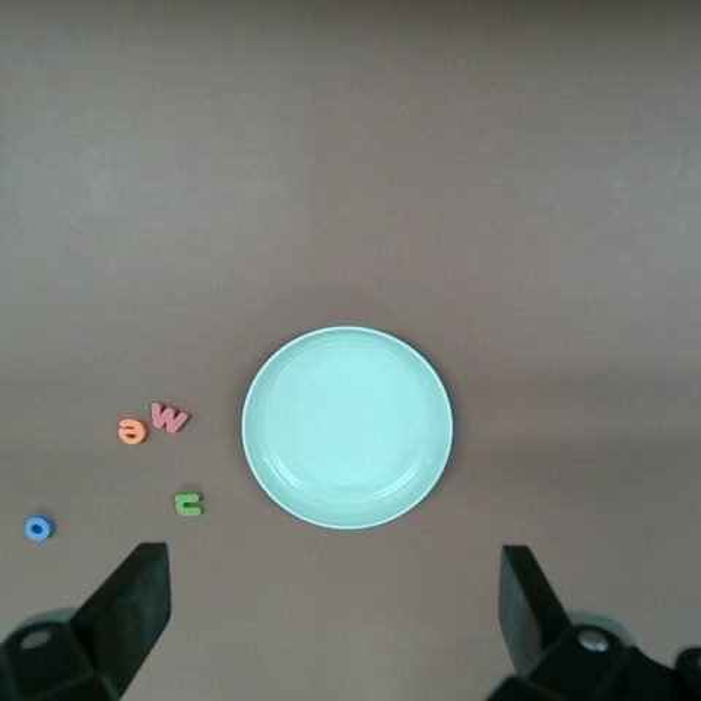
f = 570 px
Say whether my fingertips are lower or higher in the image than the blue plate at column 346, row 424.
The fingertips are lower in the image.
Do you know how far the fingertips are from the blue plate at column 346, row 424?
Distance is 15.5 in.
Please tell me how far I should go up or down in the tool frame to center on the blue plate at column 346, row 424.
The gripper should go 2.2 in down.
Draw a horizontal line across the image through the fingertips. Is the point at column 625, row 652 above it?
No.
